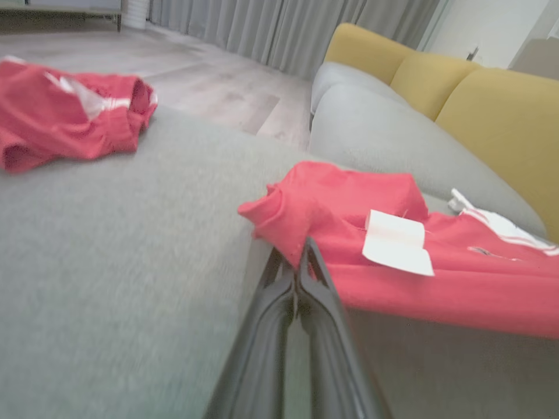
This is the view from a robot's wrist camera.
Prompt: is the point at (86, 174) closer than 50 centimeters to the camera
Reply YES or NO.
Response: YES

Prompt: I want to know how far the point at (360, 135) is from the camera. [cm]
Response: 71.5 centimeters

Prompt: Distance of the point at (471, 89) from camera < 90 centimeters? Reply YES or NO.
Response: NO

Prompt: What's the distance to the point at (227, 56) from the camera position? [cm]
Response: 309.7 centimeters

